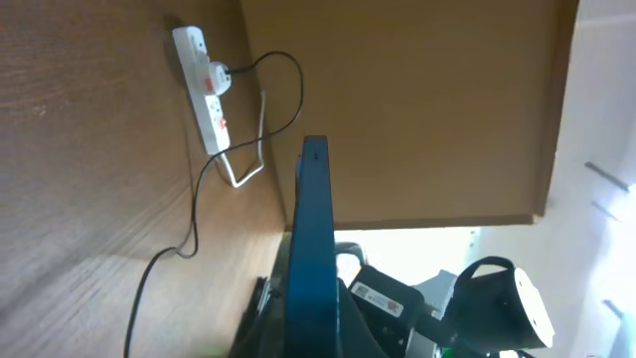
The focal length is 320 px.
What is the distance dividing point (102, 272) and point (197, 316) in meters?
0.20

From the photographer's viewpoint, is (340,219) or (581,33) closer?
(340,219)

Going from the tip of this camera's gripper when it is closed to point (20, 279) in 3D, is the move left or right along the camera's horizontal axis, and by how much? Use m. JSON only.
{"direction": "left", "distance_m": 0.226}

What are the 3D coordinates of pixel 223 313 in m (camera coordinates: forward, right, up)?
(0.562, -0.168, -0.234)

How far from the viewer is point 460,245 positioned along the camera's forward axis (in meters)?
3.00

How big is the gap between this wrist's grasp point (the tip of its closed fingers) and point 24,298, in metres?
0.28

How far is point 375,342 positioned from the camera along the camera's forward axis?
60mm

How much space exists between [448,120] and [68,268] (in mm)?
850

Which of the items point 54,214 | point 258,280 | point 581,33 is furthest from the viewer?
point 581,33

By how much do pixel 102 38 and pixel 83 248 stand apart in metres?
0.23

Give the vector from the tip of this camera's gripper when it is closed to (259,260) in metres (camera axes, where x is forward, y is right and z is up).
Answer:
(0.679, -0.141, -0.159)

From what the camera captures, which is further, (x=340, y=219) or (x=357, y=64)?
(x=340, y=219)

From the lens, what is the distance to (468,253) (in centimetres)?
301.6

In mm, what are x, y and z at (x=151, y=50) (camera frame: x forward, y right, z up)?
(432, -226, 175)

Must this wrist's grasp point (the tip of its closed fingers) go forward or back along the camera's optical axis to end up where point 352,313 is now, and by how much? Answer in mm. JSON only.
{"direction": "back", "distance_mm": 23}

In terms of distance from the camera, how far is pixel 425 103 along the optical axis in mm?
856

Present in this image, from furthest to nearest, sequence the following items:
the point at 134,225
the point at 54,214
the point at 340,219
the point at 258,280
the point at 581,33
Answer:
the point at 581,33
the point at 340,219
the point at 258,280
the point at 134,225
the point at 54,214

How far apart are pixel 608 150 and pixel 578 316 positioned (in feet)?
5.64

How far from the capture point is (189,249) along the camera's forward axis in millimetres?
475

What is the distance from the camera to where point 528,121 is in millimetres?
844

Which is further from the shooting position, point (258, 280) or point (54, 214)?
point (258, 280)

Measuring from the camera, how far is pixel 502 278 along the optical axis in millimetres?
240

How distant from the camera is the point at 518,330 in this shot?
8.83 inches

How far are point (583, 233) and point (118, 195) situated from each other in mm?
3478

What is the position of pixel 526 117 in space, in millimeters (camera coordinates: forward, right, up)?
(840, 544, 162)

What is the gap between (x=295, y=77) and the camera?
2.862 feet

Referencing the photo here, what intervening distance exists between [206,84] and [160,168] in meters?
0.15
